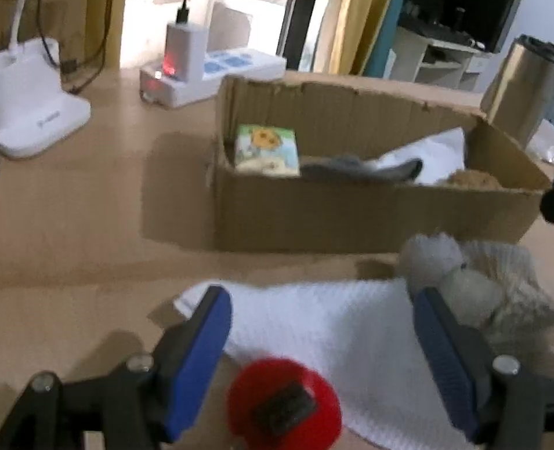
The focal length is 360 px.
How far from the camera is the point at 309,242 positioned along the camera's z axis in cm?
22.1

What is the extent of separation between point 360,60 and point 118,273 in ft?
3.475

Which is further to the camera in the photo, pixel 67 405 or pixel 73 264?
pixel 73 264

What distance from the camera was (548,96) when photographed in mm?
337

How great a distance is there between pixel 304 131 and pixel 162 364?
247mm

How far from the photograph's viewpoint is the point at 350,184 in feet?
0.591

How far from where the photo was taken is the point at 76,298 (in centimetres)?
17.5

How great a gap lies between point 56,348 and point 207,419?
86 mm

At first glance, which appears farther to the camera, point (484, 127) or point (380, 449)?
point (484, 127)

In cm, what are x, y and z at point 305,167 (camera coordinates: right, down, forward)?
(1.3, -2.6, 16.1)

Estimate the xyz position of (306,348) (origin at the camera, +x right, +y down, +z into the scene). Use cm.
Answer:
(1.3, 6.1, 16.8)

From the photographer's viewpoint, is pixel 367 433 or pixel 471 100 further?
pixel 471 100

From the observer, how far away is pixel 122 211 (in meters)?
0.231

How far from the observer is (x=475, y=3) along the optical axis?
137.2 cm

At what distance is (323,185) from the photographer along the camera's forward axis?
18.0cm

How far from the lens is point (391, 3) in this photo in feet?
3.092

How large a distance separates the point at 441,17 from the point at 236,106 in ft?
6.083

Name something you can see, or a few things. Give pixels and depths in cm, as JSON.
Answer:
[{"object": "white towel", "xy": [344, 340], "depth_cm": 17.5}, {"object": "red round pouch", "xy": [285, 409], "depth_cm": 12.9}]
